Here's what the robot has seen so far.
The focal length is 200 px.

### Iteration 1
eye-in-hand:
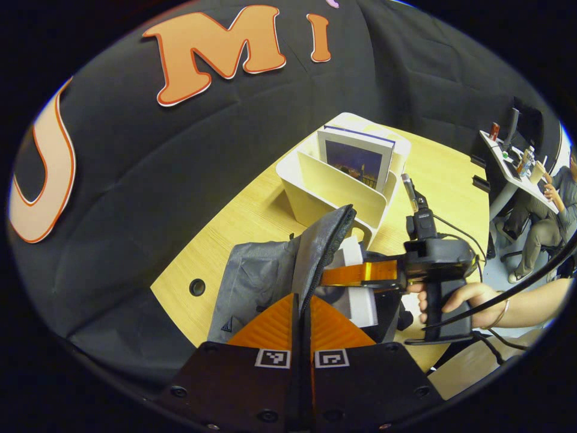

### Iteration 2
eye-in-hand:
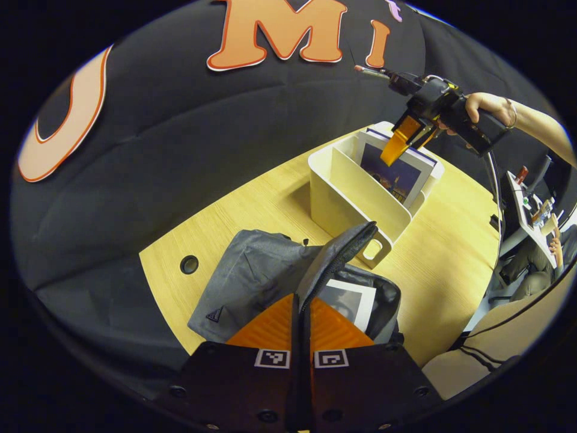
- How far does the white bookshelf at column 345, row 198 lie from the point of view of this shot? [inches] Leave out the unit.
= 12.8
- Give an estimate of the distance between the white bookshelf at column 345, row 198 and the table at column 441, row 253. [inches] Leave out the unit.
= 14.3
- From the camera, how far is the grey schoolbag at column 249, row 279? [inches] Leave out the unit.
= 15.0
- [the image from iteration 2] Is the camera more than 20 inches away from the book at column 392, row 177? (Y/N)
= N
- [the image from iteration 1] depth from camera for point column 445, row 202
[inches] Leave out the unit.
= 17.9
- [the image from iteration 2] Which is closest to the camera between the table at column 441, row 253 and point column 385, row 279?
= point column 385, row 279
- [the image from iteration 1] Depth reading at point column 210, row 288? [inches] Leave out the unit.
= 17.9
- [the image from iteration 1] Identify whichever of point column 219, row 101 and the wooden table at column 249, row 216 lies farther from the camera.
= wooden table at column 249, row 216
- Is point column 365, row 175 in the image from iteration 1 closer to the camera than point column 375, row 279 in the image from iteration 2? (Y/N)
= N
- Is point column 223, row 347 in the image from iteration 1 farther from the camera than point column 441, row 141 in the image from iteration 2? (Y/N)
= N
